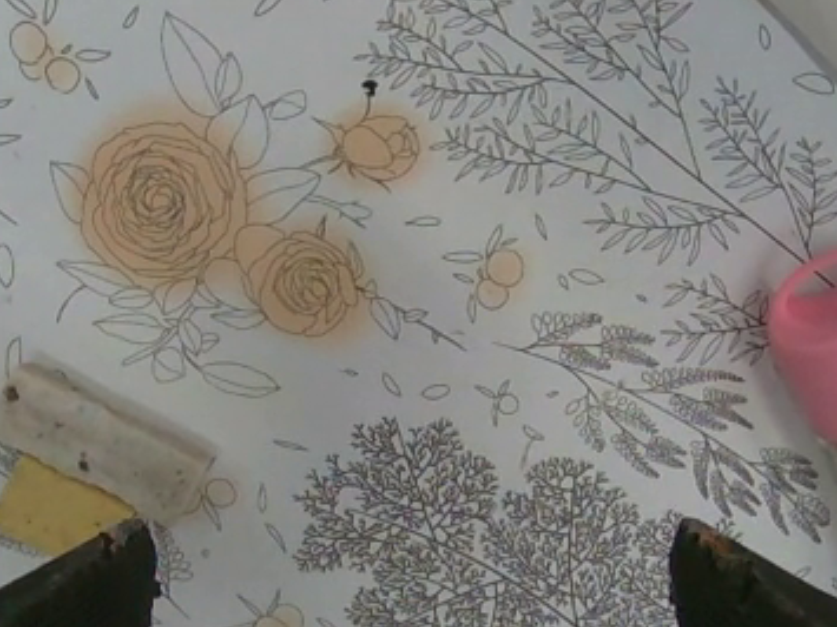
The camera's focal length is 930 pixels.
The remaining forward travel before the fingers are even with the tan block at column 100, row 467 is 2.4 inches.
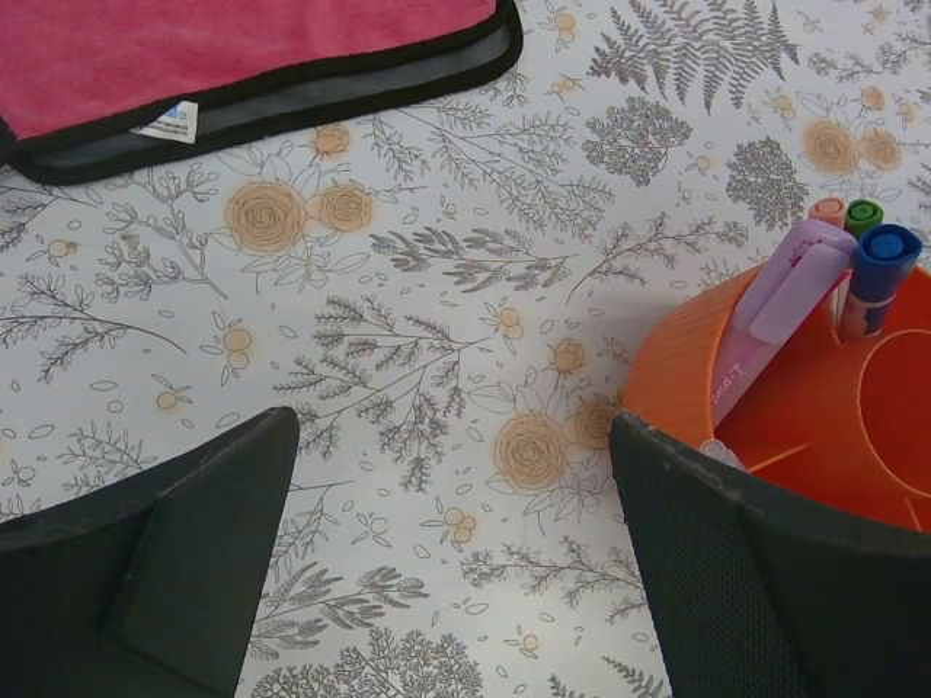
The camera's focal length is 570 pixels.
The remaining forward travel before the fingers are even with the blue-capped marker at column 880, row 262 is 2.3 inches.
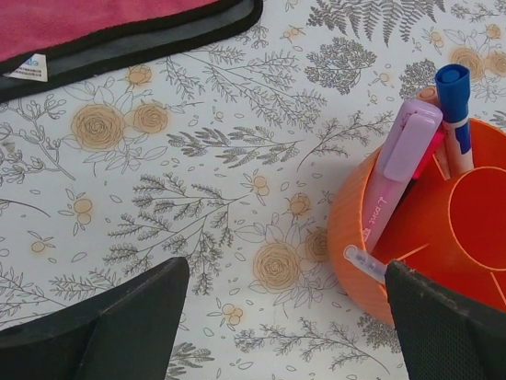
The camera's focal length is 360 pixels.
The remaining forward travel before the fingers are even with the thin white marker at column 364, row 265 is 0.9 inches.
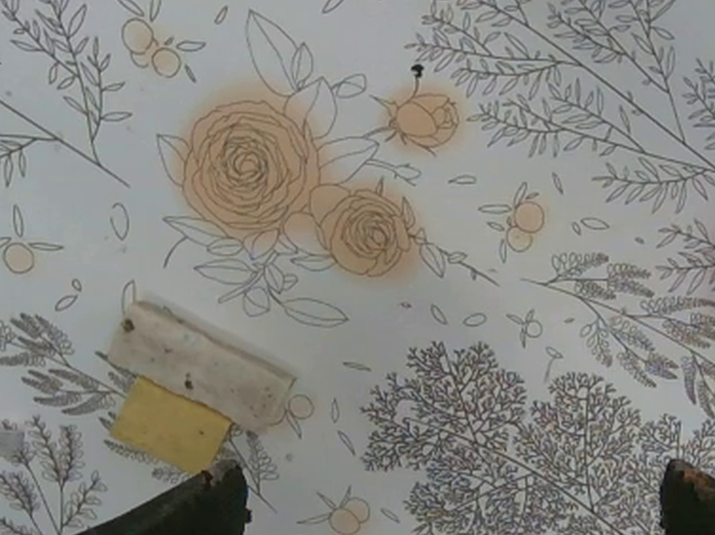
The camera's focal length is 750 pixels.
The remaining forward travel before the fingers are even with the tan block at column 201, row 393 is 2.6 inches.
